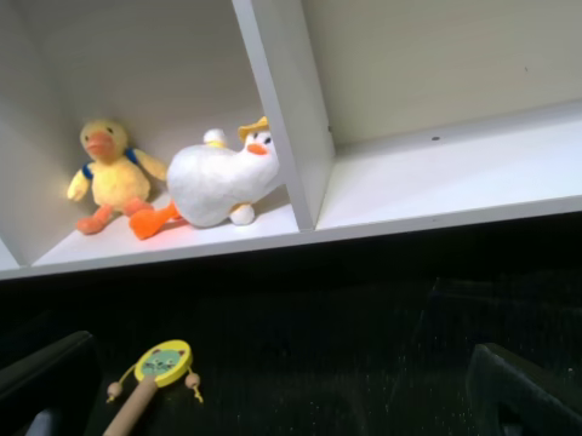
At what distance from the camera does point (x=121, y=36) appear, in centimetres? 37.4 centimetres, roughly.
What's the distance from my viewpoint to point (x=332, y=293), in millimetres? The camera is 340 millimetres from point (x=332, y=293).
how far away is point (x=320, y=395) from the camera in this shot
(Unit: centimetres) Estimated at 26.3 centimetres.
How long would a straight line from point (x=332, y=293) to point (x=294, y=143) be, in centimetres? Approximately 14.0 centimetres.
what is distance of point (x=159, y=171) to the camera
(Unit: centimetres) Looks like 41.7 centimetres.
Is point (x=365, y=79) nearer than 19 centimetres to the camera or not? Nope
